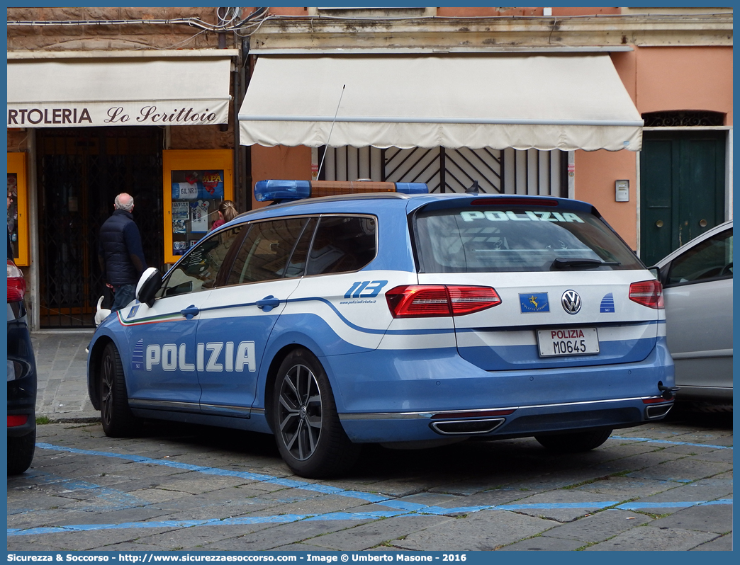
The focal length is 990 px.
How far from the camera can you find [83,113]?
12.5 meters

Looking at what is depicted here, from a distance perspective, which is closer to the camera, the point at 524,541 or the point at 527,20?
the point at 524,541

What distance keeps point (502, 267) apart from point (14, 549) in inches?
107

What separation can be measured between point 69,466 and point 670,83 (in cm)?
1080

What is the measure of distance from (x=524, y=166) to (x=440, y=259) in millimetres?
9628

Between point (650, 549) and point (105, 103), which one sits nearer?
point (650, 549)

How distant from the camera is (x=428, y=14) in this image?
1404 cm

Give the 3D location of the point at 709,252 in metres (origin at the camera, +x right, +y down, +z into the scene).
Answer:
(2.54, -0.23, 7.43)

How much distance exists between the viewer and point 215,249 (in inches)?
271

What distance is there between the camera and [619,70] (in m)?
14.1

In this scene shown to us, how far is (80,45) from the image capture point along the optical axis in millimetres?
13867

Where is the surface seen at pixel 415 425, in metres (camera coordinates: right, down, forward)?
(0.23, 0.72, 5.02)

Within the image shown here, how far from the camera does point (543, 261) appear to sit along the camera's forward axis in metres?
5.34

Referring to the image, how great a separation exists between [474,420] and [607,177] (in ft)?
32.9

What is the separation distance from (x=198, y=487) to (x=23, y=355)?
4.01ft

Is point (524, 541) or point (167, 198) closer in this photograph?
point (524, 541)

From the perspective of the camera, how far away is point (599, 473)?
224 inches

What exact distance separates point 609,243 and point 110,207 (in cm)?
1003

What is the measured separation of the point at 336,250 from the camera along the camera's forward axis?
5.70 m

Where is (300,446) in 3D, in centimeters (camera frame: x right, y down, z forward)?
(-39, 93, 565)

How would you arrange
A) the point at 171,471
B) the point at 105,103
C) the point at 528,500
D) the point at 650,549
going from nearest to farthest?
the point at 650,549 < the point at 528,500 < the point at 171,471 < the point at 105,103

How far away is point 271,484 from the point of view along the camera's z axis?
5.53 m

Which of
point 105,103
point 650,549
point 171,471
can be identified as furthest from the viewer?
point 105,103
